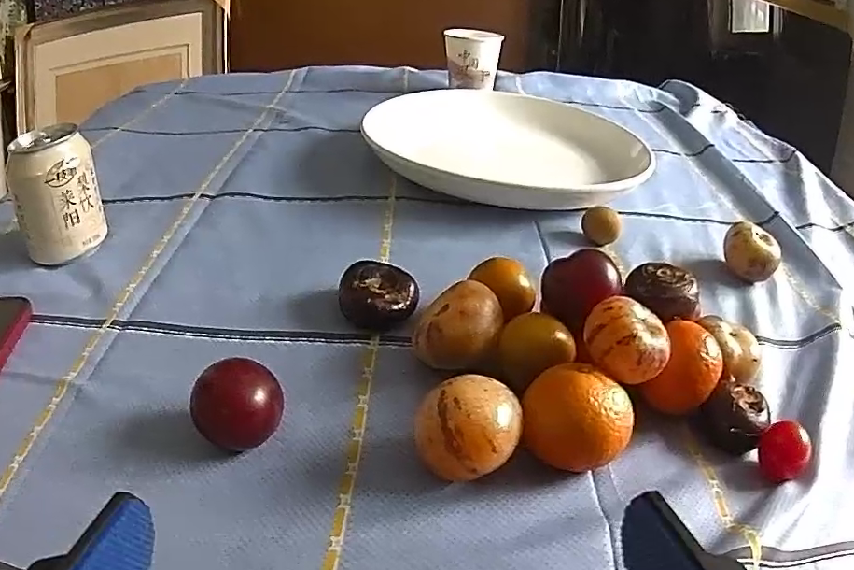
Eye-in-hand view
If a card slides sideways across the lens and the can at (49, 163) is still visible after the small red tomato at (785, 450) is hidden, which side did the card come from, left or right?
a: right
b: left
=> a
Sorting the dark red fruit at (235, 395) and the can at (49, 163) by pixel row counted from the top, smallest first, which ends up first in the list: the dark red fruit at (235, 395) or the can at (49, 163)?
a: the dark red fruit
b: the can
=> b
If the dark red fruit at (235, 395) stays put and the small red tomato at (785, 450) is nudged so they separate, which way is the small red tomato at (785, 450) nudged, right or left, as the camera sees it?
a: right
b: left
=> a
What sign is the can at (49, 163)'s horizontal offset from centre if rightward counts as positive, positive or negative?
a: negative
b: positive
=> a
